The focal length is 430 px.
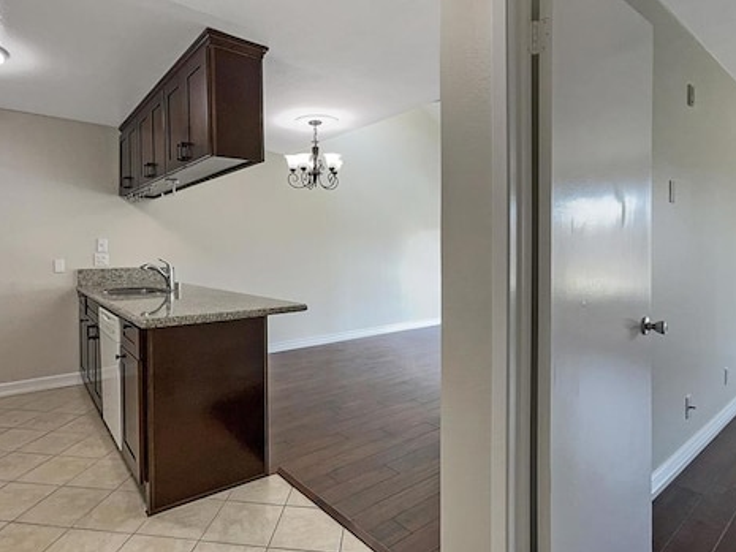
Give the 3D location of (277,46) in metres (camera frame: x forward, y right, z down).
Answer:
(2.41, -0.53, -1.33)

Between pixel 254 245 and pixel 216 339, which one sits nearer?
pixel 216 339

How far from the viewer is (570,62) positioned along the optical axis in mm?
1303

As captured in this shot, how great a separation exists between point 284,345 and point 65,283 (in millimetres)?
2384

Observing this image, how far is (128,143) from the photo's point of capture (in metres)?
3.51

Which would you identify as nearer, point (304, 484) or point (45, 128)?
point (304, 484)

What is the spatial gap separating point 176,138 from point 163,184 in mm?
767

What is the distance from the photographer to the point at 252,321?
225 cm

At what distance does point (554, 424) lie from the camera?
4.31 ft

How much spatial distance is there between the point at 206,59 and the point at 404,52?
117cm

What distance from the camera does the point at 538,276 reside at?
4.20 feet

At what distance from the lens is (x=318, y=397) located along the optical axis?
3646 mm

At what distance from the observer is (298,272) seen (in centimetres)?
525

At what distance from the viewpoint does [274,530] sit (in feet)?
6.36

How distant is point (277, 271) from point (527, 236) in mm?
4109

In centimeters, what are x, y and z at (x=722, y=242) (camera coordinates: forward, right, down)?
(303, 225, -23)

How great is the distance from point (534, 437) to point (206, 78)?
7.17 feet

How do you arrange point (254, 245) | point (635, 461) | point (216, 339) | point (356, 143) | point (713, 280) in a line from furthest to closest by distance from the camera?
1. point (356, 143)
2. point (254, 245)
3. point (713, 280)
4. point (216, 339)
5. point (635, 461)

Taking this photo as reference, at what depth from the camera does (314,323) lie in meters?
5.42

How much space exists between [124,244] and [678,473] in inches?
174

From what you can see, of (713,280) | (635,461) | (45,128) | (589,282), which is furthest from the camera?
(45,128)

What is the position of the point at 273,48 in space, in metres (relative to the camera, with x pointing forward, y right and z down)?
(2.42, -0.56, -1.33)

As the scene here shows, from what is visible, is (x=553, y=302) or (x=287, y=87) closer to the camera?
(x=553, y=302)
